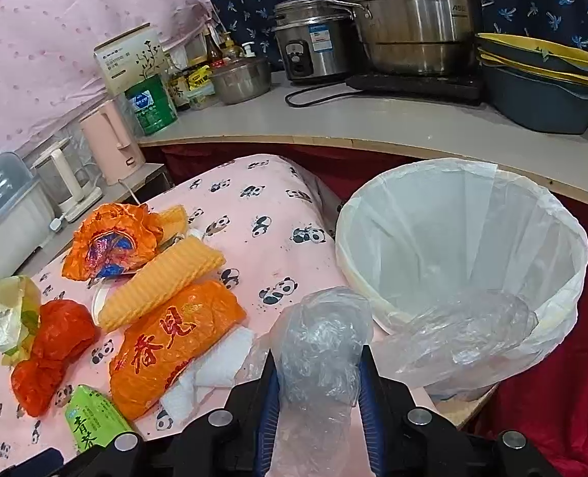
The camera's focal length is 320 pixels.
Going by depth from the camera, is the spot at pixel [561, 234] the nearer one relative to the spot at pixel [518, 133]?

Yep.

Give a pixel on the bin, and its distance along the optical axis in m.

[568, 264], 0.209 metres

